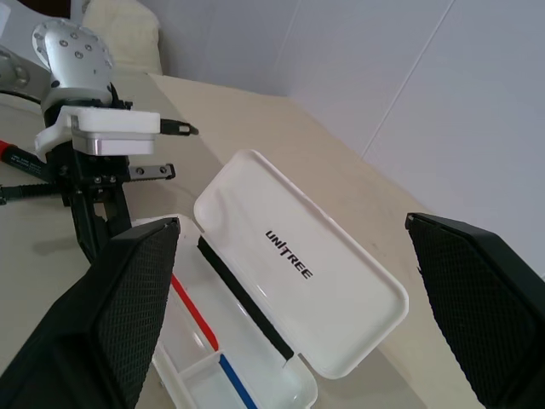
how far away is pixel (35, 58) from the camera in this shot Looks like 224 millimeters.
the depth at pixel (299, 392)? Depth: 240 millimeters.
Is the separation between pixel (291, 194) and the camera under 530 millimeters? yes
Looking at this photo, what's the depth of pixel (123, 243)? Close to 76 millimeters.
